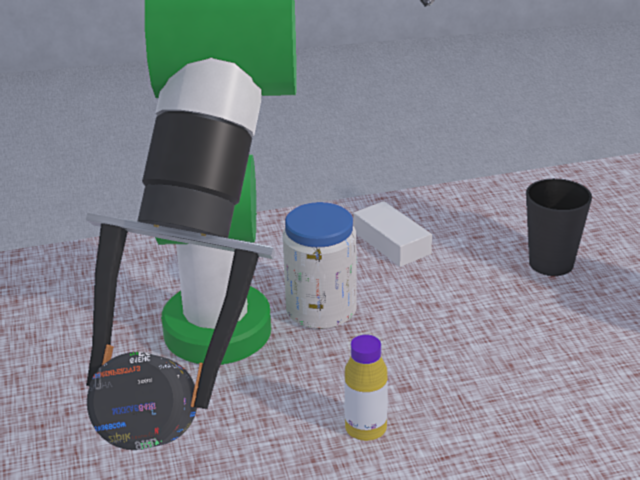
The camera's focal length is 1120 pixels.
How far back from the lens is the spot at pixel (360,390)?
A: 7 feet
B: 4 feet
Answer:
B
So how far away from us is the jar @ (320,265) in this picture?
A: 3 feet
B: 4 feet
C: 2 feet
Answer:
B
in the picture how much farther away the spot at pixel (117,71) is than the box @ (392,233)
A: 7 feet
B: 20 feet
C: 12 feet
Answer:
A
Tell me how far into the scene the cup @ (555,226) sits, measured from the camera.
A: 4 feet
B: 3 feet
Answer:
A
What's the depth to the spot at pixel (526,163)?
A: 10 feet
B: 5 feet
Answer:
A
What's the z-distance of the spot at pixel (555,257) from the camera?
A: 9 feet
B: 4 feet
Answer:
B
